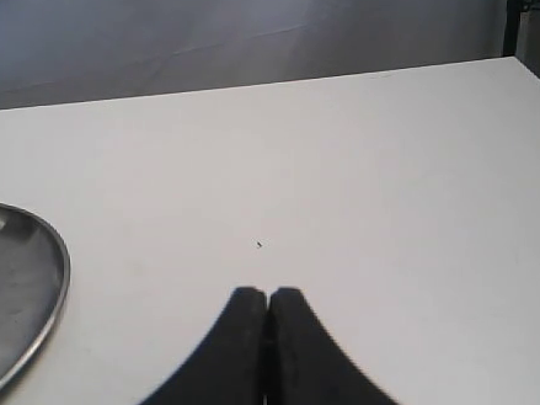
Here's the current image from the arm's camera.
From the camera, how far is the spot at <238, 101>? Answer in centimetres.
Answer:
62.6
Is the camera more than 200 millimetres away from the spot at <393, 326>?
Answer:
yes
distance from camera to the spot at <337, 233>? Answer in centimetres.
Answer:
43.1
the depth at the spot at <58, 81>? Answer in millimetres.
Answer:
947
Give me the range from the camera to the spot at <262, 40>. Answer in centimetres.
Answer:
95.2
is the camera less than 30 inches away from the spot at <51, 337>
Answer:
yes
